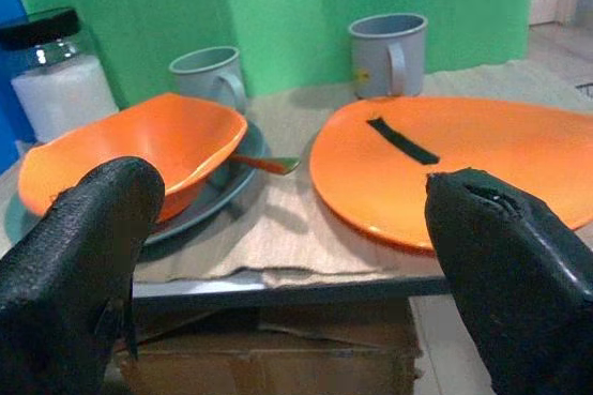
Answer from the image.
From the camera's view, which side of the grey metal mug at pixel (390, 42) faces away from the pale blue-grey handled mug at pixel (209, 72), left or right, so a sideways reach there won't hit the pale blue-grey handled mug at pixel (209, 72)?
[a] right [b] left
[a] right
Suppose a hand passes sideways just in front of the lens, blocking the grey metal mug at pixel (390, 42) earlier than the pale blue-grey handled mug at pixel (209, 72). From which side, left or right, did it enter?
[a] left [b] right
[b] right
